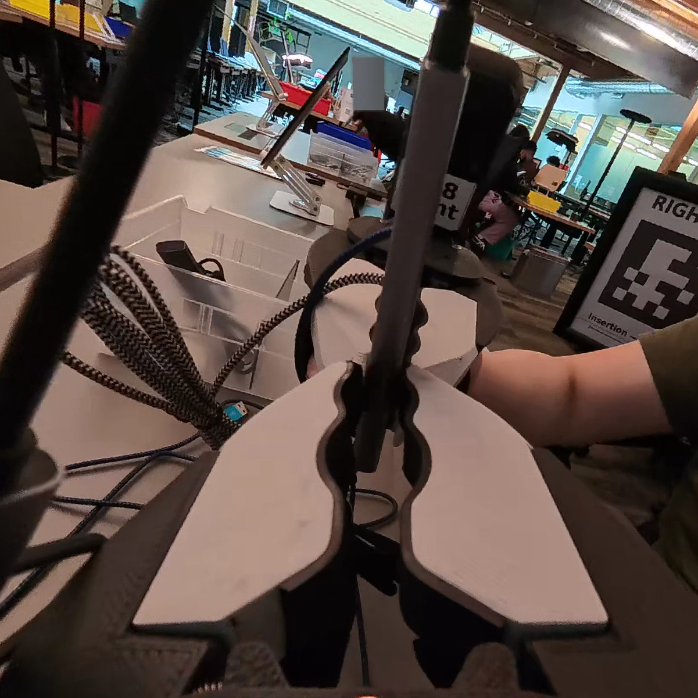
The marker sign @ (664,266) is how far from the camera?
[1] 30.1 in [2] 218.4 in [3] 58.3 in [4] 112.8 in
[1]
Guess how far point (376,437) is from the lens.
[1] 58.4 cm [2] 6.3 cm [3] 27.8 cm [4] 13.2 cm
[4]
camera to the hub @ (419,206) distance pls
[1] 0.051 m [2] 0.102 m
[2]
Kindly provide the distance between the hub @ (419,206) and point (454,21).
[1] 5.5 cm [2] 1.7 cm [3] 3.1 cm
[3]
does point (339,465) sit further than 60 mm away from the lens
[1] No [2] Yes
[2]
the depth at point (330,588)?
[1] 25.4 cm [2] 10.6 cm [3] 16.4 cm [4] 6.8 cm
[4]
